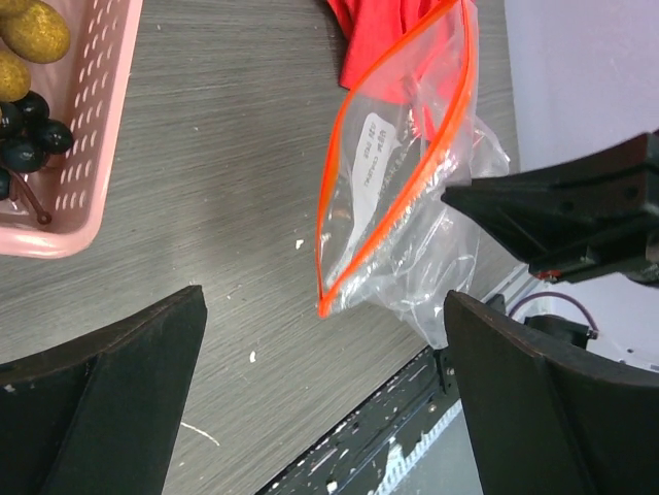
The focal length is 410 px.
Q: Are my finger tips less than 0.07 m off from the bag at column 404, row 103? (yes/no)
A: No
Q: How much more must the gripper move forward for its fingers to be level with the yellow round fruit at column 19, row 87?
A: 0.088 m
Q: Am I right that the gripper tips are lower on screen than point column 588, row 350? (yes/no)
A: No
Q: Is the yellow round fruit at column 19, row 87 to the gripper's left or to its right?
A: Left
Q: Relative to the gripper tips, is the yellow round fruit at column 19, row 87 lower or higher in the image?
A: Higher
